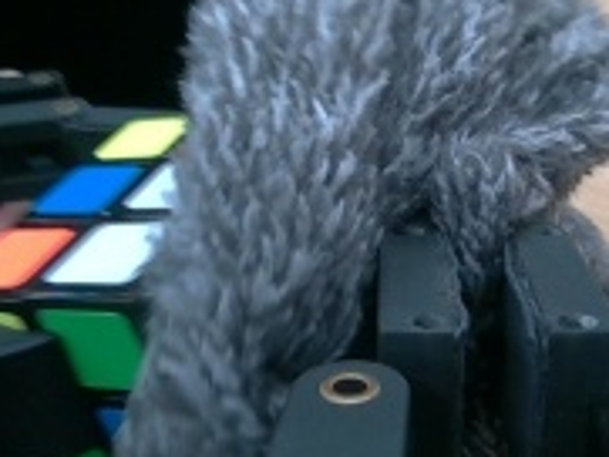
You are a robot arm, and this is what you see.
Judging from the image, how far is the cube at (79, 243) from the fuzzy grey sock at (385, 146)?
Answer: About 2.0 in.
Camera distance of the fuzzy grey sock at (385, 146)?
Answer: 3.5 in.
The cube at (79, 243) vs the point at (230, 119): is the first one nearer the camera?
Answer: no
